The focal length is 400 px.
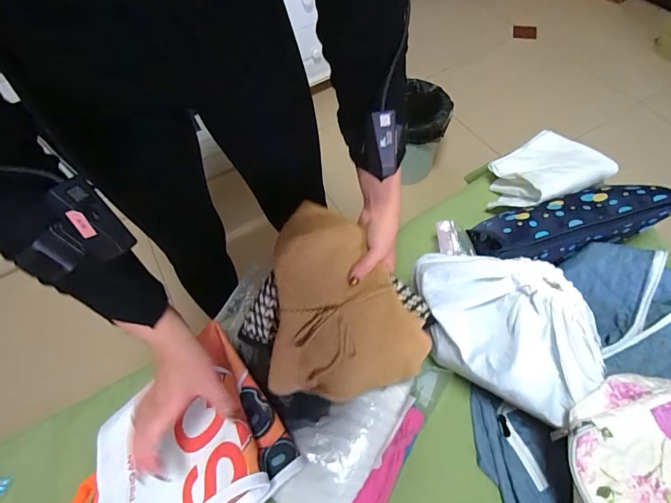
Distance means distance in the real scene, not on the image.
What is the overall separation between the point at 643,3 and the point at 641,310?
1885mm

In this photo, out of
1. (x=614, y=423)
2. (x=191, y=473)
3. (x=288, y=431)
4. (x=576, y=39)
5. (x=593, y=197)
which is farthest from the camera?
(x=576, y=39)

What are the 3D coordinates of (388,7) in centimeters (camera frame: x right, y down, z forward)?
(5.4, -24.3, 39.5)

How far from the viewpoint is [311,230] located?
0.535m

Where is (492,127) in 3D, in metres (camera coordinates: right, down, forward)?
(0.837, -0.656, 2.085)

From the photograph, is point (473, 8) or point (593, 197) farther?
point (473, 8)

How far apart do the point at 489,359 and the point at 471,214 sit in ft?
2.107

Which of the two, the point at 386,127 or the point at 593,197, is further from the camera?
the point at 593,197

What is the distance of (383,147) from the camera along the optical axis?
429 millimetres

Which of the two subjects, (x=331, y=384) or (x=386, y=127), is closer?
(x=386, y=127)

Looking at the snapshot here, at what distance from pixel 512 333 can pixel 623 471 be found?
176 mm

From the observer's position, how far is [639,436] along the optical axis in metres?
0.412

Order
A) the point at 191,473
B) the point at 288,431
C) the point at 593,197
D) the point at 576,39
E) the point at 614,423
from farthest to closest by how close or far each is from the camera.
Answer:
the point at 576,39
the point at 593,197
the point at 288,431
the point at 191,473
the point at 614,423

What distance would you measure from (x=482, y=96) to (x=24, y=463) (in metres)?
2.260

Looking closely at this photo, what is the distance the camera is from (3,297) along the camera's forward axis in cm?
133.9

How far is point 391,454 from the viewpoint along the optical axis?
53.2 centimetres

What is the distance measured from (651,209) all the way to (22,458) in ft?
3.274

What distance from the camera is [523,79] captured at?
2.011 metres

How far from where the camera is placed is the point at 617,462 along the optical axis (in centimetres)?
41.4

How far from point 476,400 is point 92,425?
24.48 inches

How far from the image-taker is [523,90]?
6.597 feet

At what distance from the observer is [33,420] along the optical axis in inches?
47.06

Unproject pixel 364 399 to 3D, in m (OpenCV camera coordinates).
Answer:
(0.042, 0.204, 0.548)
